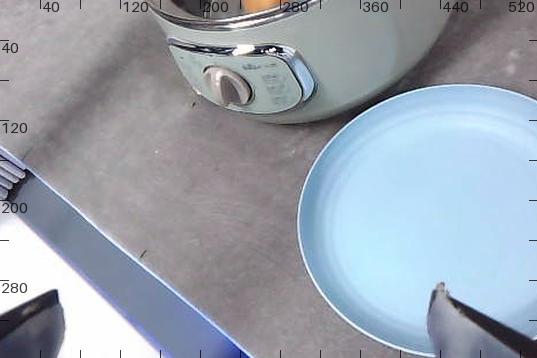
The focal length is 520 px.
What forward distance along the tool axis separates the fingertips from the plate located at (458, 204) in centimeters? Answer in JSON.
{"value_cm": 23.1}

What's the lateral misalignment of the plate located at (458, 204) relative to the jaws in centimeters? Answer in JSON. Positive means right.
{"right_cm": 15.0}

